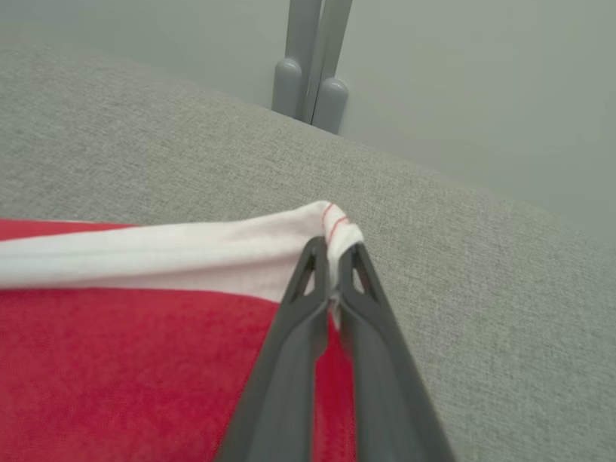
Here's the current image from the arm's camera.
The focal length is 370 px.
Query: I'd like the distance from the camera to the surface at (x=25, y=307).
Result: 13.4 cm
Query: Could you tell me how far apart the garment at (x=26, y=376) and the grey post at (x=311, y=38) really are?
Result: 46.2 cm
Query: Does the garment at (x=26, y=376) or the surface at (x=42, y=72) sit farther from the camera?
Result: The surface at (x=42, y=72)
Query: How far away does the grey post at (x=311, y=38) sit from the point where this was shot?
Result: 46.3 cm
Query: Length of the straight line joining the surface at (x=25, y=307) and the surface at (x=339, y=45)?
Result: 43.9 cm
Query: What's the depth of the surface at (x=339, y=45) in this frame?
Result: 45.7 cm
